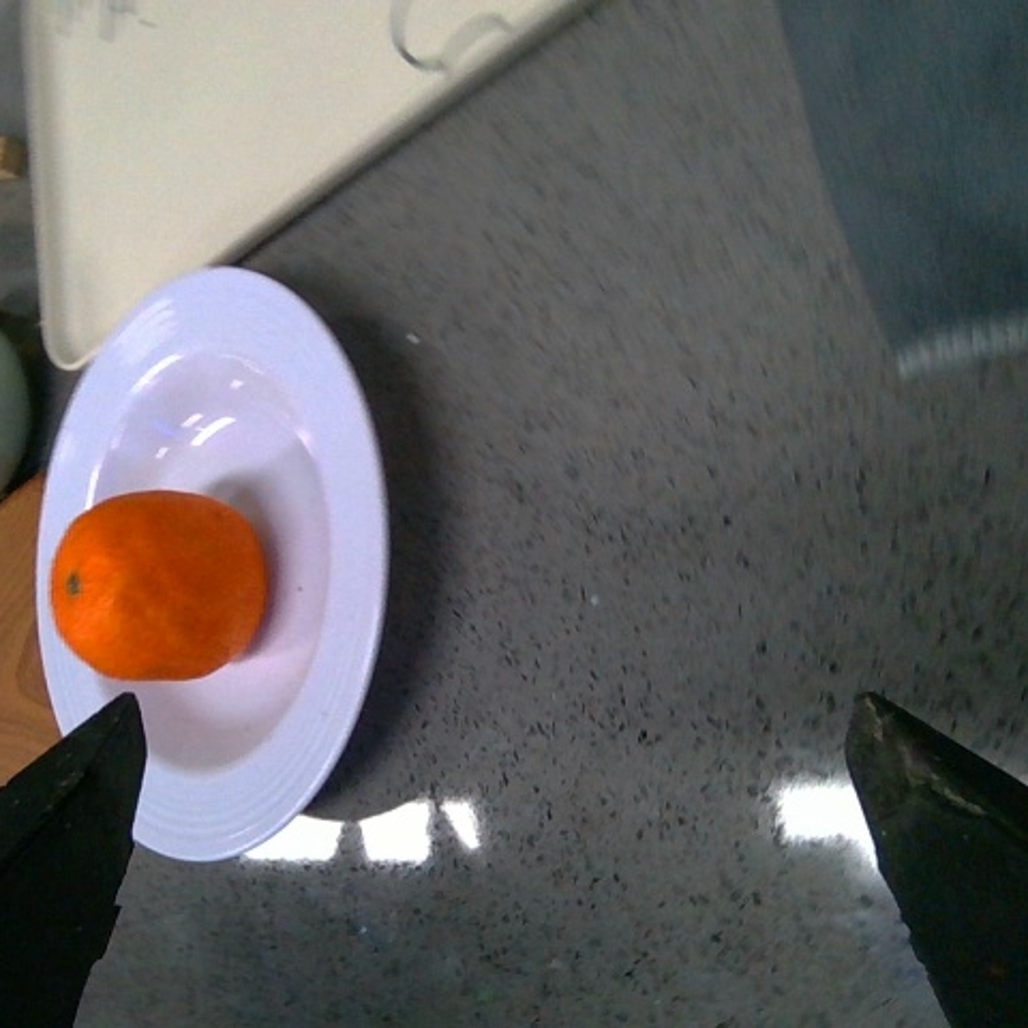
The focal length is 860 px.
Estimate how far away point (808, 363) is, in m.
0.184
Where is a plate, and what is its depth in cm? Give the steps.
Location: (223, 395)
Endpoints: (212, 270), (212, 859)
Size in pixels = 859 - 270 = 589 px
Physical size: about 20.0 cm
Depth = focal length * physical size / size in pixels = 860 * 20.0 / 589 = 29.2 cm
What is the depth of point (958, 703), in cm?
16.6
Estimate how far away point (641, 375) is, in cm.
21.3
